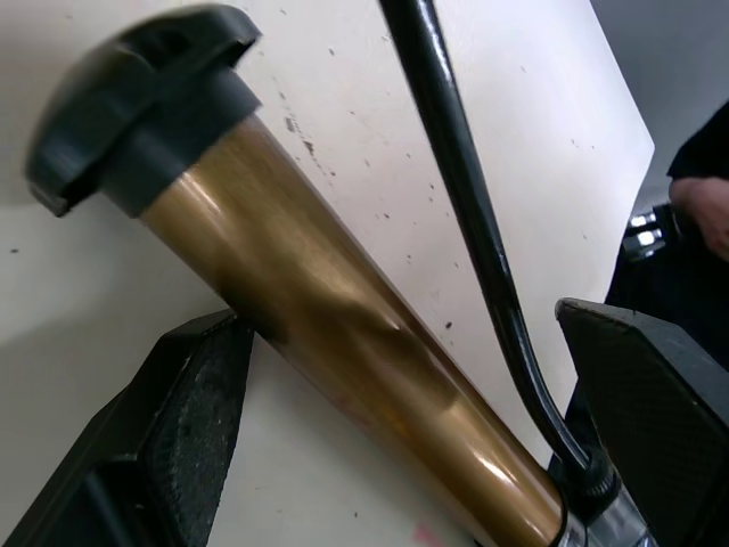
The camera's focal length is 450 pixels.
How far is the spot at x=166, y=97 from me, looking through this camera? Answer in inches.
roughly 2.6 inches
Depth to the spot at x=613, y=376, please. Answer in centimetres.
roughly 8.0 centimetres
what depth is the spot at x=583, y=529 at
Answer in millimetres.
roughly 124 millimetres
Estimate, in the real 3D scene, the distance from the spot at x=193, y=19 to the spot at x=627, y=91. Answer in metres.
roughly 0.487 metres
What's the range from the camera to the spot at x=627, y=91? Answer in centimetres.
roughly 43.8 centimetres
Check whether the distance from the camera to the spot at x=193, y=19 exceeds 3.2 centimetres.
yes
